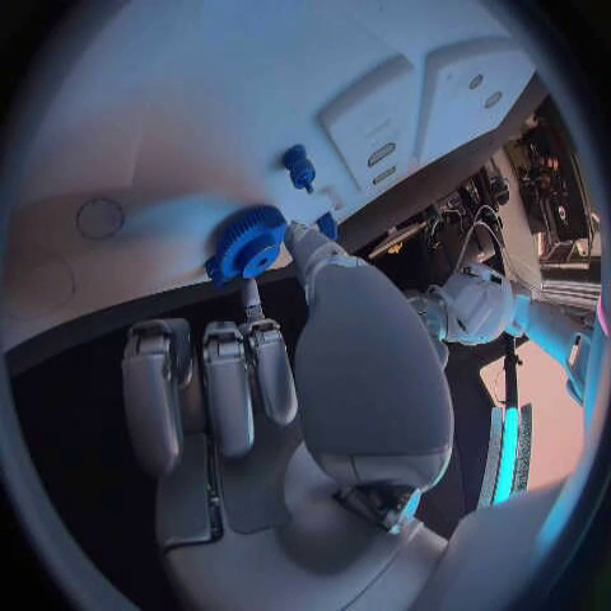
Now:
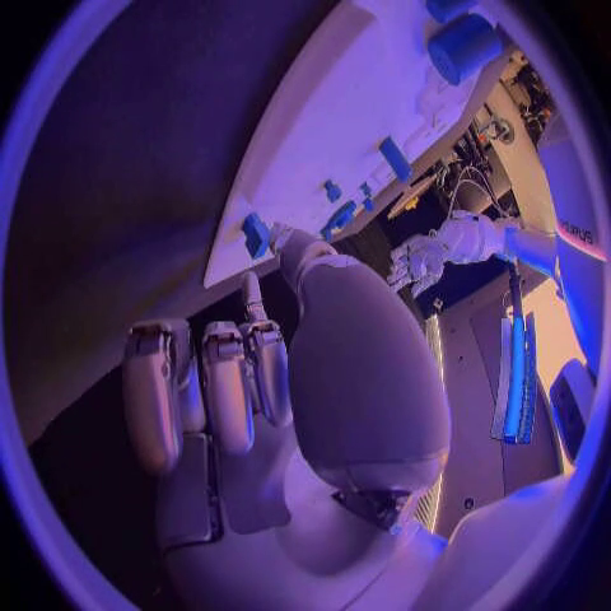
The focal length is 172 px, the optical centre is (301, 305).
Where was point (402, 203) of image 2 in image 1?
[386, 245]
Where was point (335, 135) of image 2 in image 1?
out of view
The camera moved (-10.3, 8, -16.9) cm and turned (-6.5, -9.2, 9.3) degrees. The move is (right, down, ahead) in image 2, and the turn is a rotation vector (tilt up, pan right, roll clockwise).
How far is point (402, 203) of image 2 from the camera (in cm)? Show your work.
Match in image 1: (386, 245)
Lens distortion: too large to triangulate
Depth by eye ≈ 135.3 cm
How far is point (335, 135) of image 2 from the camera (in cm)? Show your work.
Match in image 1: out of view, so can't triangulate
Depth by eye ≈ 8.9 cm
